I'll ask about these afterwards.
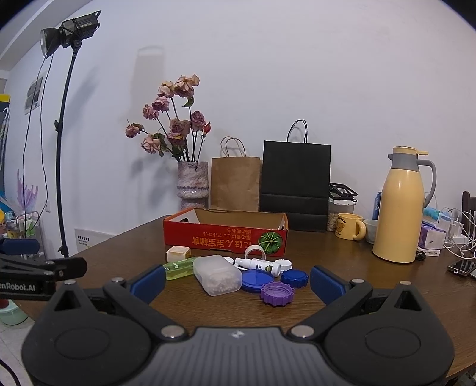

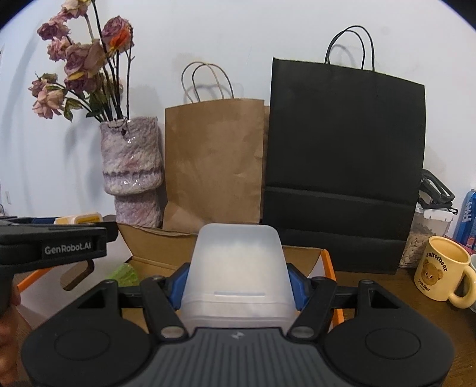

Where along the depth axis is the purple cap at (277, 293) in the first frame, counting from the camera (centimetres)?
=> Approximately 33.0cm.
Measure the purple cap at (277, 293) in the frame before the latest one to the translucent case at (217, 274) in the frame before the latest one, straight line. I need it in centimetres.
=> About 10.2cm.
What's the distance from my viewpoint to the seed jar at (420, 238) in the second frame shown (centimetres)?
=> Somewhere near 29.6cm.
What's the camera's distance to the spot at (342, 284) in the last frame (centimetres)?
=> Maybe 30.2cm.
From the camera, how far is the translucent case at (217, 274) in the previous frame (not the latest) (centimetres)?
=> Approximately 35.2cm.
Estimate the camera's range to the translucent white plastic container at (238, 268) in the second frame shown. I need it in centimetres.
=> It's 10.2cm away.
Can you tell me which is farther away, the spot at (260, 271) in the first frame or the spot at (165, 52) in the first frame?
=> The spot at (165, 52) in the first frame.
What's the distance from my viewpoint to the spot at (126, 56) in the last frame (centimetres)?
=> 38.7cm.
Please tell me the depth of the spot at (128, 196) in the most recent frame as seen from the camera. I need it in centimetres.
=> Its depth is about 40.2cm.
